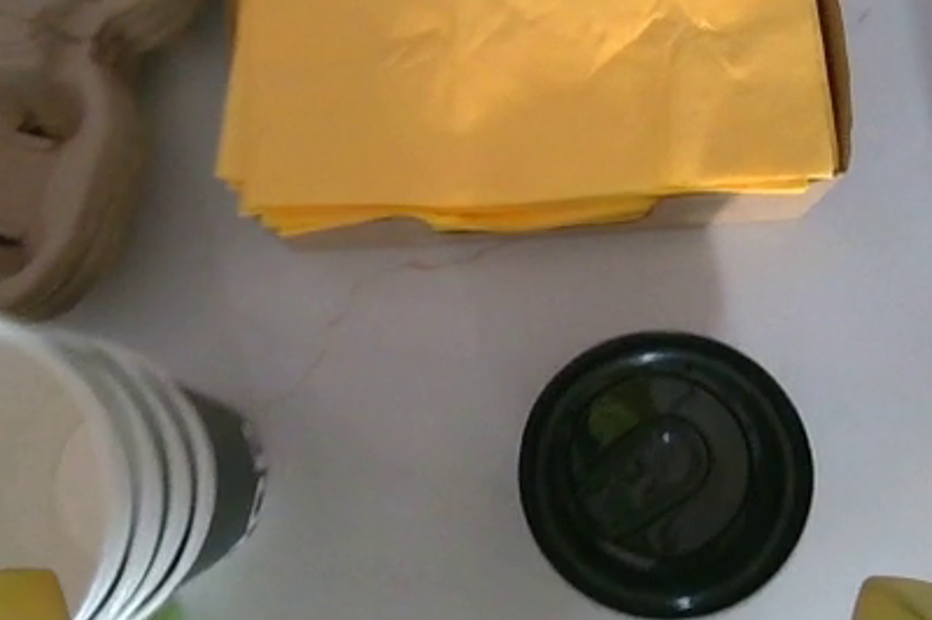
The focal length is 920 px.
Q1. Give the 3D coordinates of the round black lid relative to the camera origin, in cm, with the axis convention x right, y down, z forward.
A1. (7.2, 5.7, 29.8)

